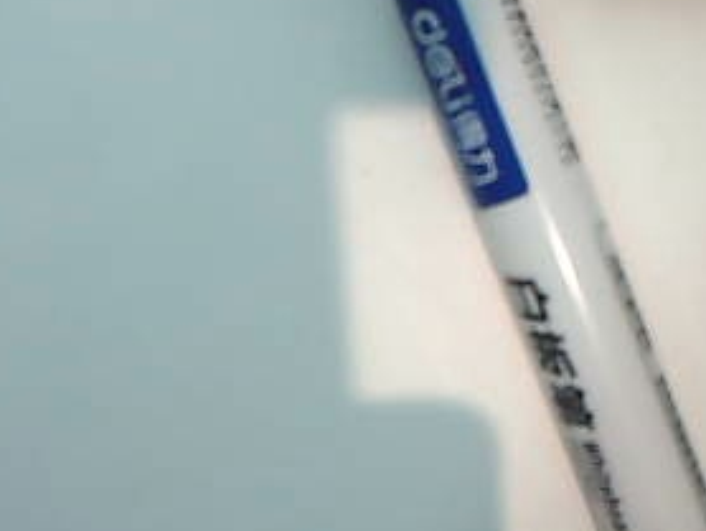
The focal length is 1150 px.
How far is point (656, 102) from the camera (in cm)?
15.6
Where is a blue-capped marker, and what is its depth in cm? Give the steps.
Pixel: (521, 219)
Opposite edges: (484, 236), (595, 193)
Apparent size = √((595 - 484)² + (236 - 193)²) = 119 px
Real size ≈ 1.5 cm
Distance = focal length × real size / apparent size = 1150 × 1.5 / 119 = 14.5 cm
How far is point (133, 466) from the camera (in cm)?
15.6
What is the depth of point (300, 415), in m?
0.157
